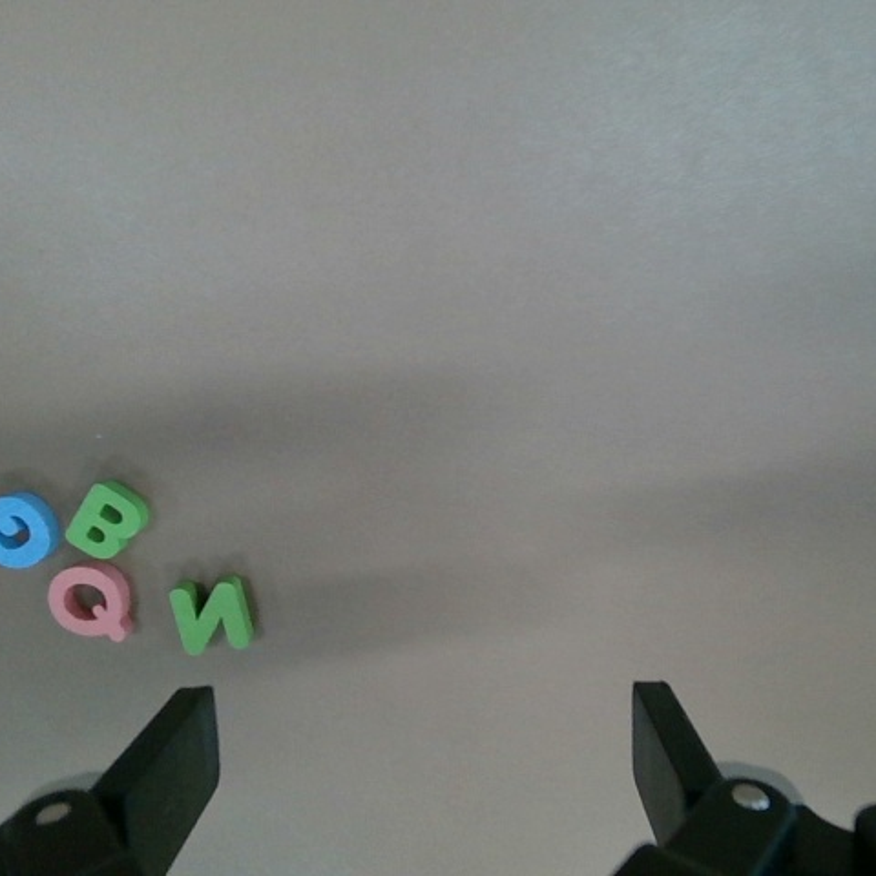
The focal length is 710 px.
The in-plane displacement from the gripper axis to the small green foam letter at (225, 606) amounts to 9 cm to the left and 3 cm down.
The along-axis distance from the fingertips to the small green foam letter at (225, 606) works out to 14 cm.
